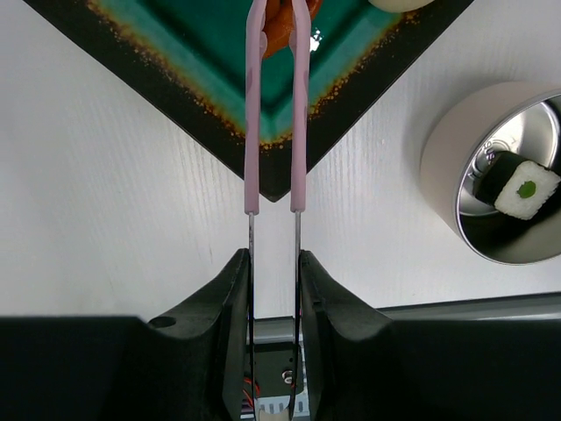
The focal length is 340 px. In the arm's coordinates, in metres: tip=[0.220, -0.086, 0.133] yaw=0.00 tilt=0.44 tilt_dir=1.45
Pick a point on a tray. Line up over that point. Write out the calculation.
Tray: at (176, 50)
Spot straight below the gripper: (271, 181)
Gap right in the picture ≈ -0.059 m
Gap up in the picture ≈ 0.083 m
Picture right, in the arm's axes = (cos(yaw), sin(yaw)) = (cos(0.00), sin(0.00)) = (1.000, 0.000)
Picture up, in the arm's axes = (-sin(yaw), cos(yaw)) = (0.000, 1.000)
Move = gap right * picture right + gap up * picture up = -0.059 * (1.000, 0.000) + 0.083 * (0.000, 1.000) = (-0.059, 0.083) m
New position = tip + move = (0.220, -0.086) + (-0.059, 0.083) = (0.161, -0.003) m
Distance to move = sqrt((-0.059)^2 + 0.083^2) = 0.102 m
Lined up before the move (within 0.02 m)? 0.102 >= 0.02, so no
